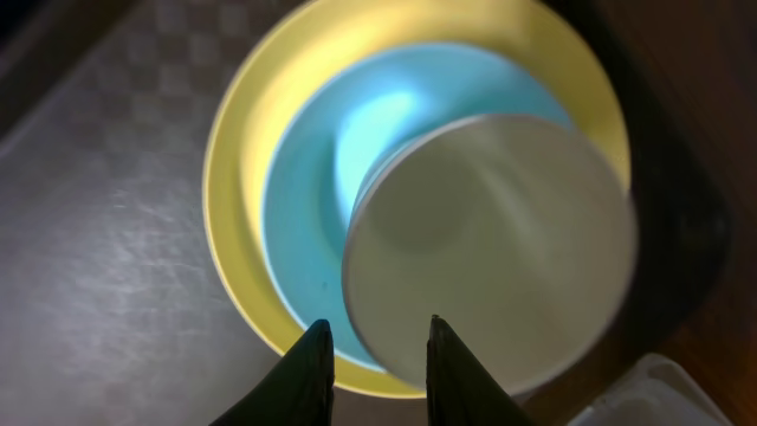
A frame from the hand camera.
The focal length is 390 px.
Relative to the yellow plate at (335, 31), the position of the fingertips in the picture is lower.
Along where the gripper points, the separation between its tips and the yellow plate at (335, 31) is 105mm.
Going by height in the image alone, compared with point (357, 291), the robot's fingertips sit lower.
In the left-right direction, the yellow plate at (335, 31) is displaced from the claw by 17mm left.
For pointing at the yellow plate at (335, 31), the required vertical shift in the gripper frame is up.
